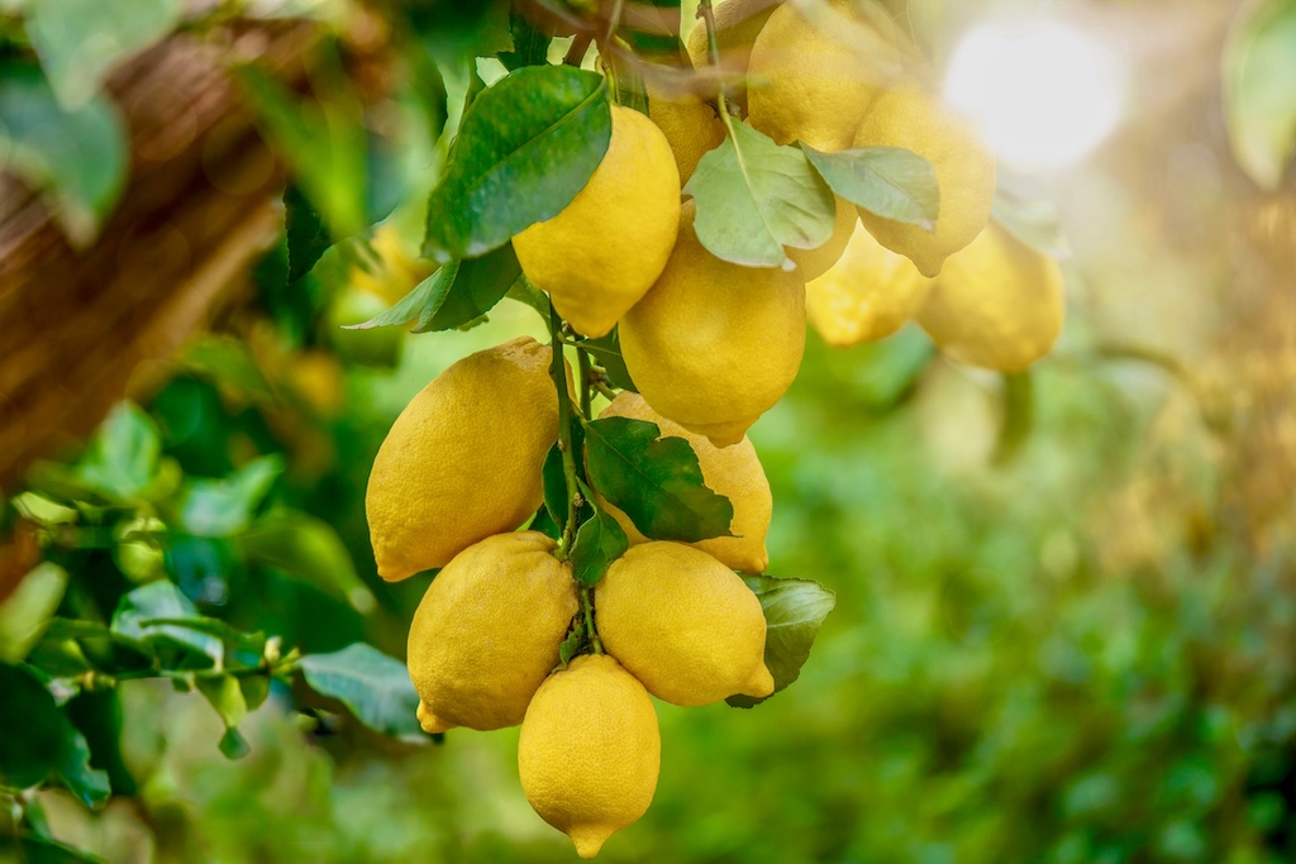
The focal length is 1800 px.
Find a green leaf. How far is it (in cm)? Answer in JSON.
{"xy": [518, 160], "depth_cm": 60.8}
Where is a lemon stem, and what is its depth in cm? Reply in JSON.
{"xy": [565, 438], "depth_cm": 68.4}
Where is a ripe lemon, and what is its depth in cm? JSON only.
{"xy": [715, 338], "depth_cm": 62.6}
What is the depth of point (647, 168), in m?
0.615
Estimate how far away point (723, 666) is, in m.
0.653
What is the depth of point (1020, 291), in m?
0.865
